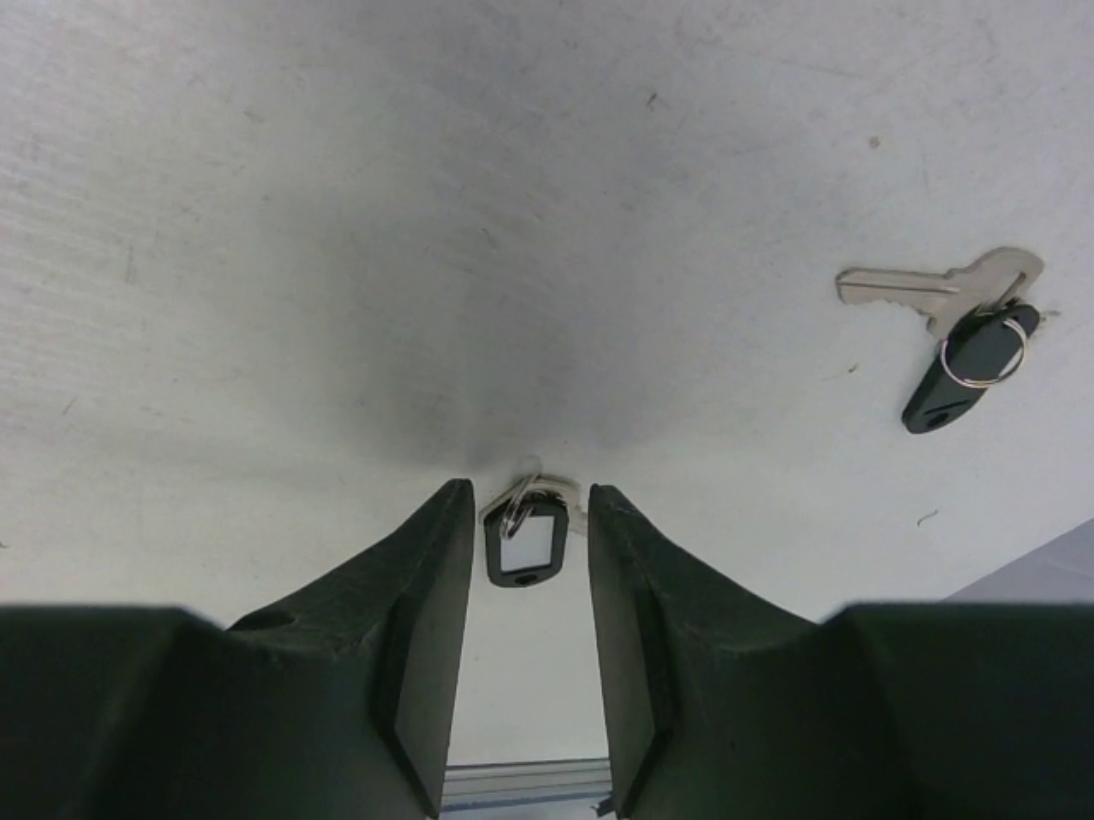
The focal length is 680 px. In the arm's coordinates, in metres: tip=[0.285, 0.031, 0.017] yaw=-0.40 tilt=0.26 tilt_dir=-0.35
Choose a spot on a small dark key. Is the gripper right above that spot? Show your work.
Small dark key: pixel (982, 345)
Going straight down, the gripper lands at: (517, 449)
Offset right in the picture ≈ 0.113 m
Offset up in the picture ≈ 0.014 m
Picture right, in the arm's axes = (cos(yaw), sin(yaw)) = (cos(-0.40), sin(-0.40)) = (0.921, -0.389)
Picture up, in the arm's axes = (-sin(yaw), cos(yaw)) = (0.389, 0.921)
Move = offset right × picture right + offset up × picture up = 0.113 × (0.921, -0.389) + 0.014 × (0.389, 0.921) = (0.110, -0.031) m
New position = tip + move = (0.285, 0.031) + (0.110, -0.031) = (0.395, 0.000) m
Length of the move = √(0.110² + (-0.031)²) = 0.114 m
Lined up (within 0.02 m)? 0.114 ≥ 0.02, so no
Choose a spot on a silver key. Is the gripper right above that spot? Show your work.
Silver key: pixel (997, 281)
Going straight down, the gripper lands at: (517, 449)
Offset right in the picture ≈ 0.110 m
Offset up in the picture ≈ 0.031 m
Picture right, in the arm's axes = (cos(yaw), sin(yaw)) = (cos(-0.40), sin(-0.40)) = (0.921, -0.389)
Picture up, in the arm's axes = (-sin(yaw), cos(yaw)) = (0.389, 0.921)
Move = offset right × picture right + offset up × picture up = 0.110 × (0.921, -0.389) + 0.031 × (0.389, 0.921) = (0.113, -0.014) m
New position = tip + move = (0.285, 0.031) + (0.113, -0.014) = (0.398, 0.017) m
Length of the move = √(0.113² + (-0.014)²) = 0.114 m
Lined up (within 0.02 m)? 0.114 ≥ 0.02, so no
